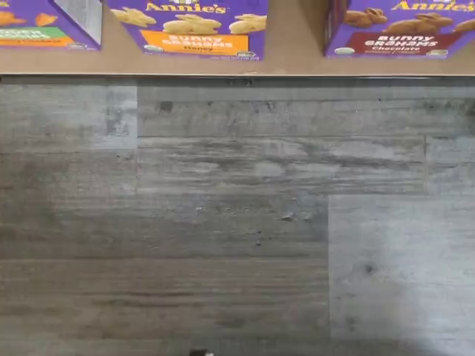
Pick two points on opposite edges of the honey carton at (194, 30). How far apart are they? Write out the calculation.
True size ≈ 13.4 cm
Edge pixels: (127, 30), (264, 30)
Size in pixels = 264 − 127 = 137 px
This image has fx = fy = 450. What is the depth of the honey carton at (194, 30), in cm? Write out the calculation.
Distance from the camera = focal length × true size ÷ size in pixels = 450 × 13.4 ÷ 137 = 44.0 cm
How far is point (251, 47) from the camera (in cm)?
46.7
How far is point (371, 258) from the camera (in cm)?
57.6
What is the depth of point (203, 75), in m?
0.520
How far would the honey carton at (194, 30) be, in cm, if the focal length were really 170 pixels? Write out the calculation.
Distance from the camera = focal length × true size ÷ size in pixels = 170 × 13.4 ÷ 137 = 16.6 cm
